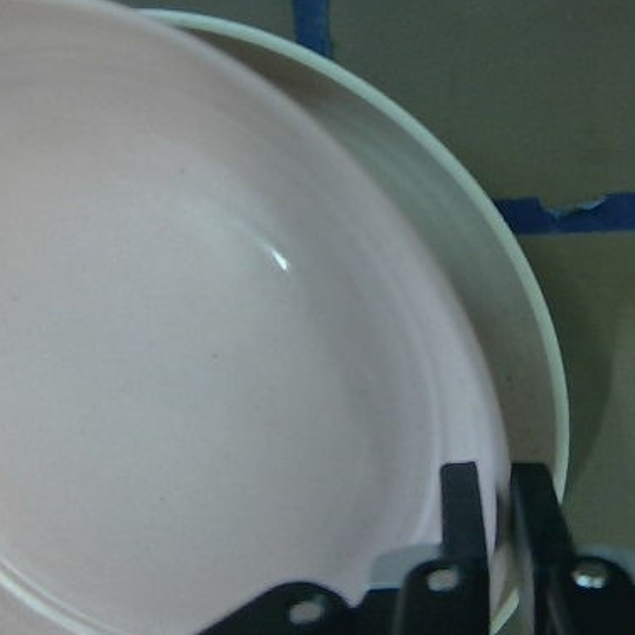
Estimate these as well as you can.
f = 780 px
Seen from the wrist camera, the cream-white plate located at (187, 378) sits off the gripper axis vertically, at 0.6 inches up.
To bring the tool in line with the cream-white plate located at (187, 378), nudge it left.
Projected onto the approach axis, the distance from the fingertips to the cream-white plate located at (187, 378) comes to 1.6 inches.
